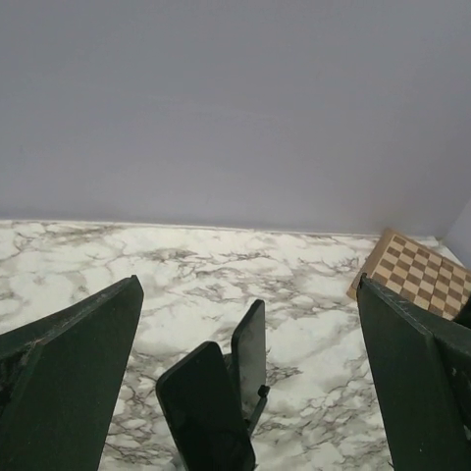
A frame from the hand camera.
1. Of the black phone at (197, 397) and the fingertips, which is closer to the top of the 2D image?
The fingertips.
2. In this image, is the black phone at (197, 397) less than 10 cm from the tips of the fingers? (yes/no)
No.
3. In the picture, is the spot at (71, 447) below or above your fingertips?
Below.
